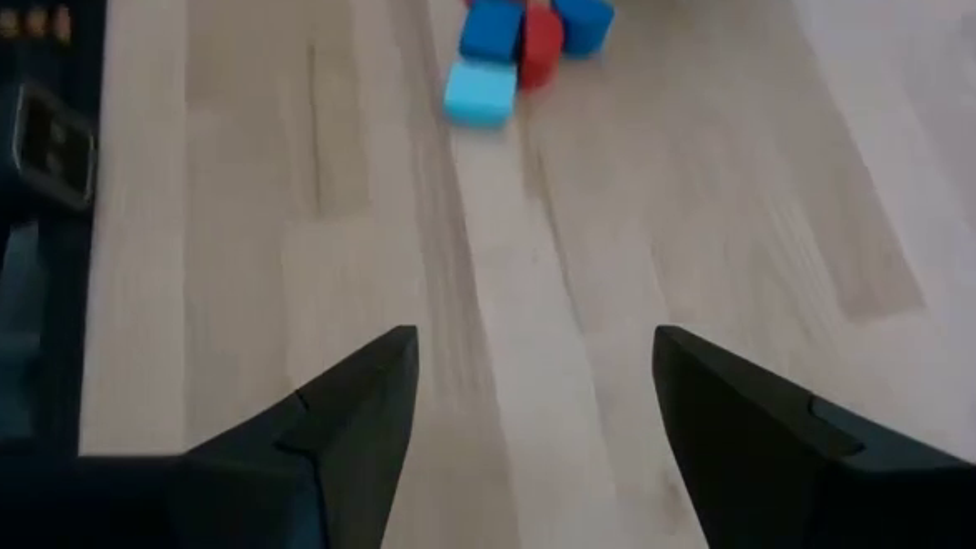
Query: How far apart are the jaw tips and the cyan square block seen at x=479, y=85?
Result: 20.9 cm away.
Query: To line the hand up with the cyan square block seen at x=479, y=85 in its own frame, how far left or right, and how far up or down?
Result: To line the gripper up with the cyan square block seen at x=479, y=85 in its own frame, it should move 1.3 cm to the left and 3.7 cm up.
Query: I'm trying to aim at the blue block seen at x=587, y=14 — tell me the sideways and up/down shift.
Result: You'd go 4.6 cm to the right and 7.4 cm up.
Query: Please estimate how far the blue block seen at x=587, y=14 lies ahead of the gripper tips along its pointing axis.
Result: It's 22.5 cm.
